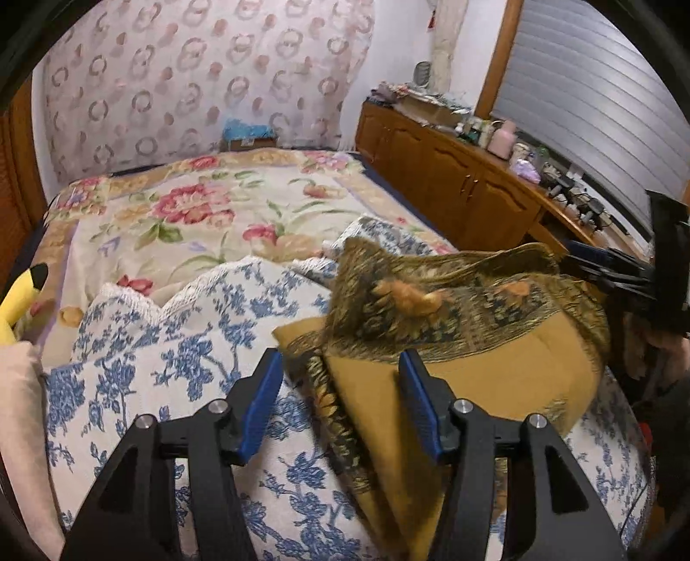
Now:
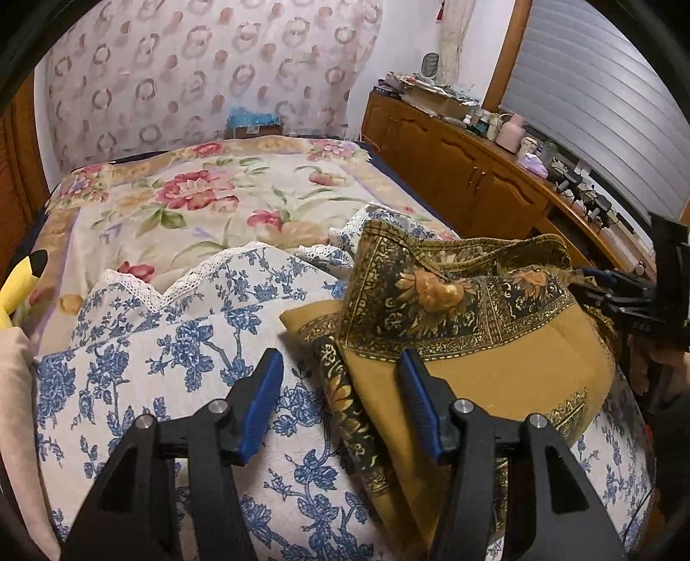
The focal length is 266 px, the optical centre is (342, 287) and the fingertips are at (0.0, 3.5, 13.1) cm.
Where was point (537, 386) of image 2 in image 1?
[518, 392]
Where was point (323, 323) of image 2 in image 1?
[310, 338]
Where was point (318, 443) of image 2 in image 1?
[308, 446]
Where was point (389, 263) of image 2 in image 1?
[366, 273]
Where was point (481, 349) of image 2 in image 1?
[463, 355]
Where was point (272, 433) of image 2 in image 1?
[266, 438]
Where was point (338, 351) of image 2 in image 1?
[323, 361]
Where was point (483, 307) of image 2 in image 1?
[464, 315]
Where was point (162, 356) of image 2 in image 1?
[166, 369]
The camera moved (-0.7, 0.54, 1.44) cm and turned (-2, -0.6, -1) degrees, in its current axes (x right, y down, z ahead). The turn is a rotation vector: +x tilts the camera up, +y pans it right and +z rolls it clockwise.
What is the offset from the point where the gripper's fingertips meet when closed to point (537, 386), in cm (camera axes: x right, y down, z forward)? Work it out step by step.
Same point in image 1: (518, 392)
Lens distortion: too large to triangulate
Depth by eye ≈ 11.3 cm
Right of the camera ≈ 11.1 cm
Down from the camera ≈ 5.6 cm
Offset = (right, down, depth) - fingertips = (11.1, 5.6, 11.3) - (0.0, 3.5, 13.1) = (11.1, 2.1, -1.8) cm
If I closed now, would that point be between the fingertips? no
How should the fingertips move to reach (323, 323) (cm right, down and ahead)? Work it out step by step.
Same point in image 1: (310, 338)
Lens distortion: small
Corrected for the turn = (310, 338) rotated by (2, 0.6, 1) degrees = (312, 328)
Shift in x = 312 - 323 = -11 px
Pixels from centre = 312 - 342 = -30 px
Depth = (focal length · move right - pixels from centre · move ahead) / shift = (266 · (-0.7) - (-30) · 1.44) / (-11) = (-186.2 - (-43.2)) / (-11) = -143 / (-11) = 13.0 cm
Right of the camera = (x - centre x) · depth / focal length = (323 - 342) · 13.0 / 266 = -0.9 cm
Down from the camera = (y - centre y) · depth / focal length = (323 - 287) · 13.0 / 266 = 1.8 cm
Offset = (right, down, depth) - fingertips = (-0.9, 1.8, 13.0) - (0.0, 3.5, 13.1) = (-0.9, -1.7, -0.1) cm
If I closed now, would that point be between the fingertips? maybe
